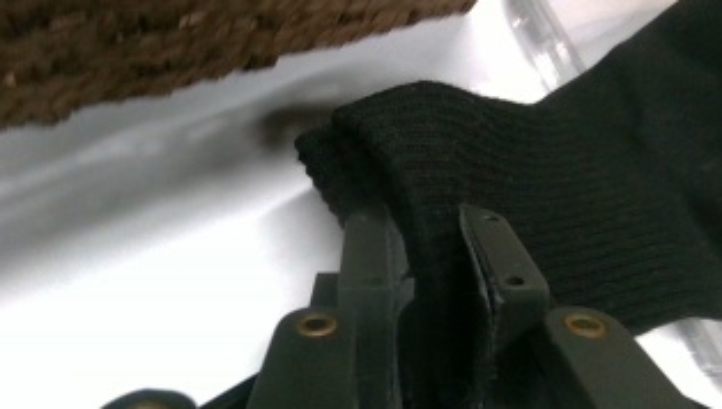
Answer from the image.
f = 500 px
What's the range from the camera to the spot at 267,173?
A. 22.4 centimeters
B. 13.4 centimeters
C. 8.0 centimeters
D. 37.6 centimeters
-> B
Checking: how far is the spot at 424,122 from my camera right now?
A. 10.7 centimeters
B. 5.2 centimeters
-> A
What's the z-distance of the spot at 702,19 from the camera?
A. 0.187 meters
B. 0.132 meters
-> A
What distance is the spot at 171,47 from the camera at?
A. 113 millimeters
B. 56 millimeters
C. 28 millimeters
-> A
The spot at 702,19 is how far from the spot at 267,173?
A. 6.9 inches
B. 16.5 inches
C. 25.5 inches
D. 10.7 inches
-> A
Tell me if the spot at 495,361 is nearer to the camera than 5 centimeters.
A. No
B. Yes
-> A
